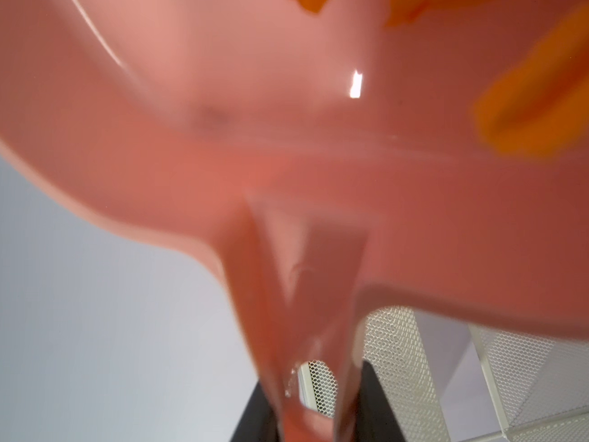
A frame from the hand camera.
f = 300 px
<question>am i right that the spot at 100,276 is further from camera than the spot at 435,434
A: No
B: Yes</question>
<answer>B</answer>
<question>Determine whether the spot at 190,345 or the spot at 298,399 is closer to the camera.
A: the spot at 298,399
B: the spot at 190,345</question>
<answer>A</answer>
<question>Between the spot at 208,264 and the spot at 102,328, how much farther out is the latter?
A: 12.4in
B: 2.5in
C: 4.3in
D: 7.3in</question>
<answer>A</answer>
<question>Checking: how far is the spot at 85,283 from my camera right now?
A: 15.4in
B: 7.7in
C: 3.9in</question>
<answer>A</answer>
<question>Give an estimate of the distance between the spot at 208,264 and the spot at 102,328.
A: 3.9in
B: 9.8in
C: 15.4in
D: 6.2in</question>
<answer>C</answer>
